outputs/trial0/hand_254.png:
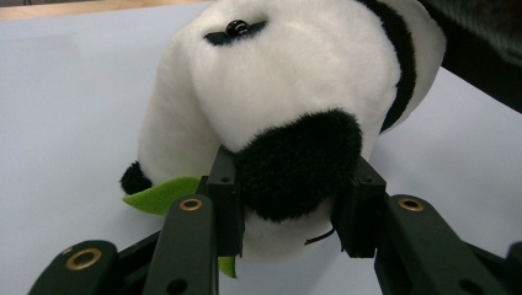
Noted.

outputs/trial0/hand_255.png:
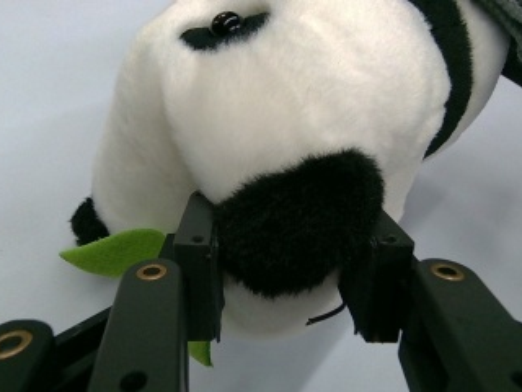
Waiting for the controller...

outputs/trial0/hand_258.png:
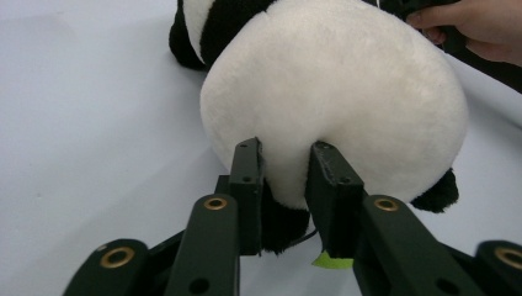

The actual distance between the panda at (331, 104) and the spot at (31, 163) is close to 16.7 centimetres.
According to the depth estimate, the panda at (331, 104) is 9.5 centimetres from the camera.
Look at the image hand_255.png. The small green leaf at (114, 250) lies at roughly 12.7 centimetres from the camera.
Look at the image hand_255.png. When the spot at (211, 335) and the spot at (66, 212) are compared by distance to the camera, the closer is the spot at (211, 335).
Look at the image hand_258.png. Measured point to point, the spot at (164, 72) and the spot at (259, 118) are 16.0 centimetres apart.
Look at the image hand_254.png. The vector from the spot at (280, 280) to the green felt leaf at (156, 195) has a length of 9.1 centimetres.
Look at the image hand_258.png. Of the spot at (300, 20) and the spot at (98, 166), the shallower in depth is the spot at (300, 20).
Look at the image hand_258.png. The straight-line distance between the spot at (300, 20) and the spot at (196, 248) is 8.1 centimetres.
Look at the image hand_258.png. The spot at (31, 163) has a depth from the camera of 15.0 centimetres.
